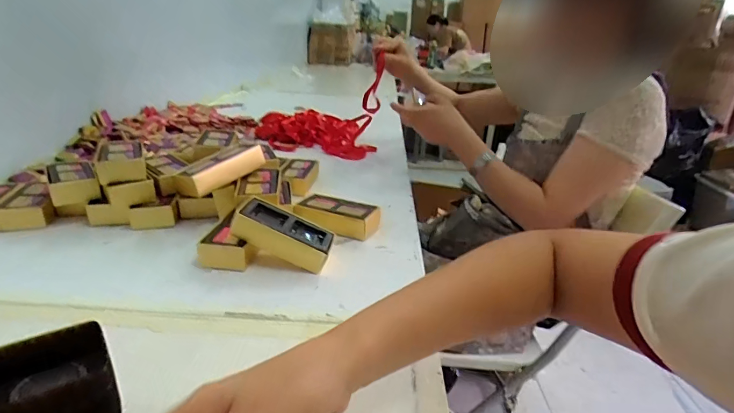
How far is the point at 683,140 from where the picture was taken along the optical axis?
2296 mm

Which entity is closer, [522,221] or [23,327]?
[23,327]

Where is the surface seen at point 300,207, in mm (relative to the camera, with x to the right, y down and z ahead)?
(-94, 2, 588)

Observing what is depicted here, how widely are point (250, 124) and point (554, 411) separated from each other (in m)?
1.182

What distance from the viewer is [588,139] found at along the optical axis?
700 millimetres

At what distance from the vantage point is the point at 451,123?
2.631 ft

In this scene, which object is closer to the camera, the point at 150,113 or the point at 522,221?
the point at 522,221

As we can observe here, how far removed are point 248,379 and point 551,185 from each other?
0.651 meters

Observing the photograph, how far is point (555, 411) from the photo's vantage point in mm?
1202

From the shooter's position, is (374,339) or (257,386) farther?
(374,339)

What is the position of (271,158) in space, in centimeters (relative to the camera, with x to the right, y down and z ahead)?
(-16.2, -8.1, 71.4)

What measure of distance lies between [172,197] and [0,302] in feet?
0.772

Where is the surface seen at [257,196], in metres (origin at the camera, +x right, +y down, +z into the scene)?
(-0.139, -0.013, 0.533)

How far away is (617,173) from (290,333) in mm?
613

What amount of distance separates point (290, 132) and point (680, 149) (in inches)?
89.60

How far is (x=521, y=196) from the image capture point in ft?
2.366

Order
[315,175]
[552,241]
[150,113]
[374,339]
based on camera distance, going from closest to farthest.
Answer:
[374,339], [552,241], [315,175], [150,113]

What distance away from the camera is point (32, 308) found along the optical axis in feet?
1.329

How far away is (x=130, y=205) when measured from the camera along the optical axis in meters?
0.570

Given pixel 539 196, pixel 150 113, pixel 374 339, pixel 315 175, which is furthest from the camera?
pixel 150 113

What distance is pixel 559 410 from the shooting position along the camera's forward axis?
120.3cm

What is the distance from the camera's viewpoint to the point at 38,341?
0.897 feet

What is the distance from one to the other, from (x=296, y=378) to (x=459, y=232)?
28.10 inches
